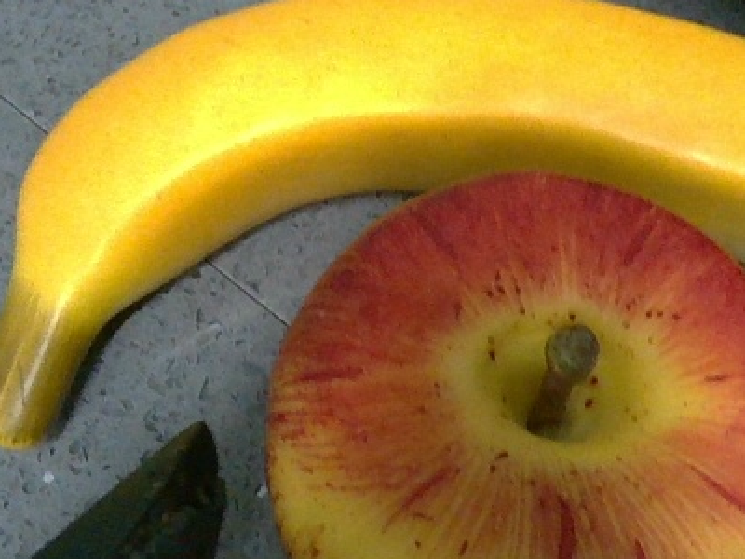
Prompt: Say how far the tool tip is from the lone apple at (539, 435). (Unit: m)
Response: 0.018 metres in a straight line.

